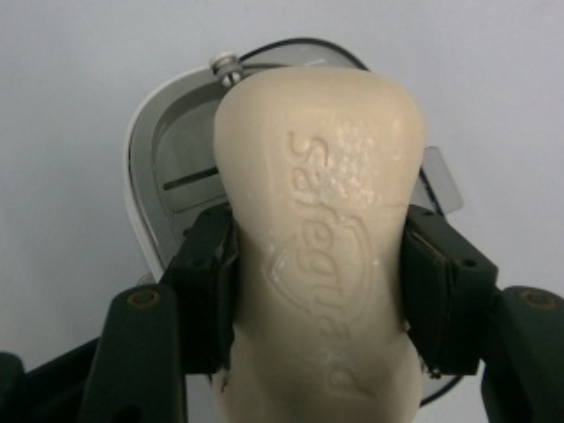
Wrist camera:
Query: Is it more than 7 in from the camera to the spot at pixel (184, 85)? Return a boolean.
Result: false
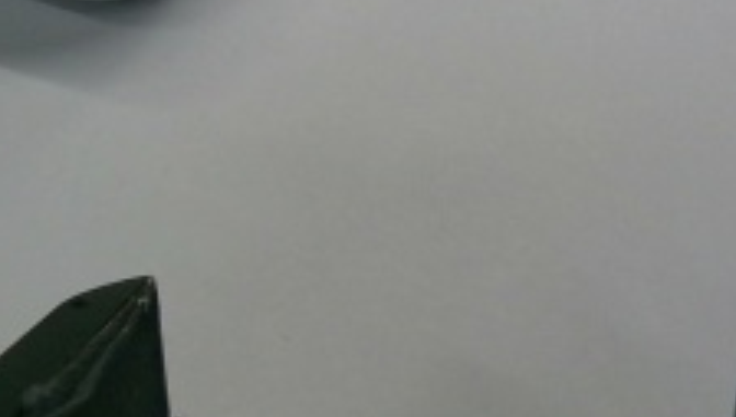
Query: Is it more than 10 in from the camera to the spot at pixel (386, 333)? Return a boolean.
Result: false
